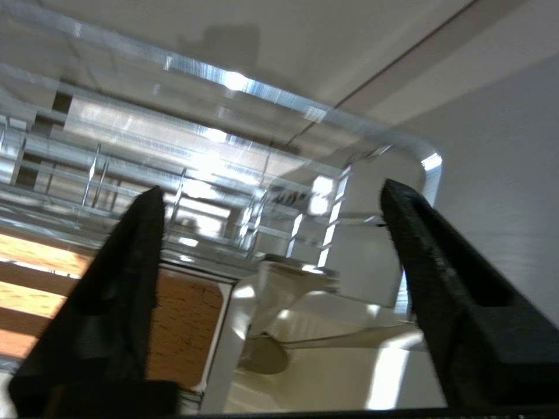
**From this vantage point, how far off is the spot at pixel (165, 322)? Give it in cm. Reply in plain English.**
It's about 13.8 cm away.

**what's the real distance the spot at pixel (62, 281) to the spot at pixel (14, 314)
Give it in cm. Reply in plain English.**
Looks like 1.9 cm.

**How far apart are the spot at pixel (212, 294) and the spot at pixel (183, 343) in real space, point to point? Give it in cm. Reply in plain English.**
It comes to 2.1 cm.

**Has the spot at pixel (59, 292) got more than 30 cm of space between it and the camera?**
no

